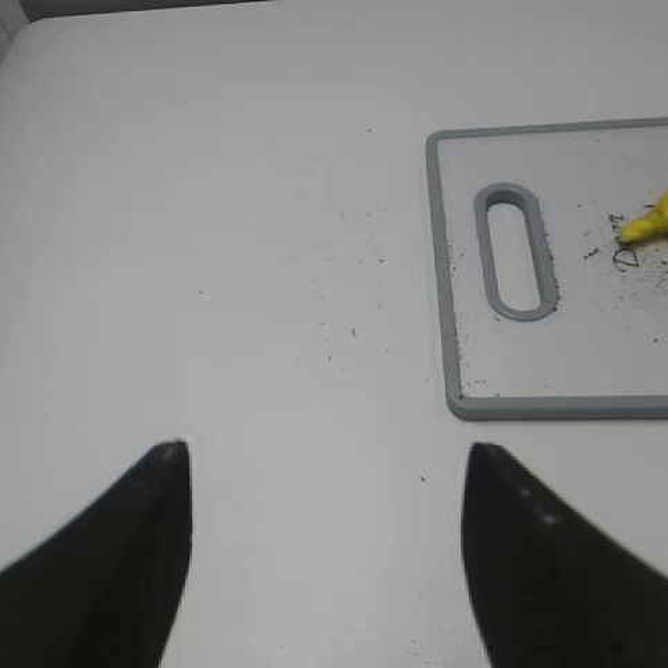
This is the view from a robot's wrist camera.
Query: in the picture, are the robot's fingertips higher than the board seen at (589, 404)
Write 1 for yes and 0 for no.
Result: 0.
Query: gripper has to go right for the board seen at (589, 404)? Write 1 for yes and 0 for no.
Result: 1
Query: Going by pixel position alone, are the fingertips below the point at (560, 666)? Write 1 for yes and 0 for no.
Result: 0.
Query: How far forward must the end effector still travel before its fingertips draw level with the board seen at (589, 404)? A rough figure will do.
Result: Around 22cm.
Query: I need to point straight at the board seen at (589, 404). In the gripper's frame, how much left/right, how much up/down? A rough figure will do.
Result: Right 14cm / down 10cm.
